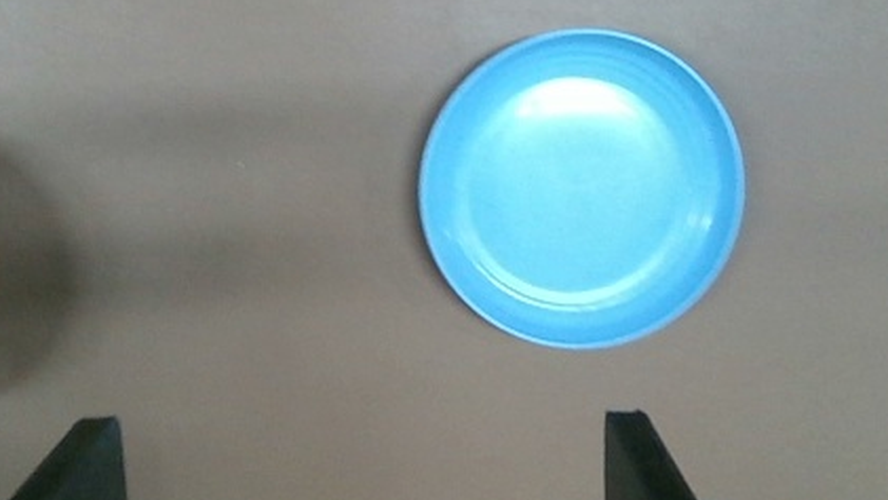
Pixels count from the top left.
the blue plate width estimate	19.8 cm
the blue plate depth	51.3 cm
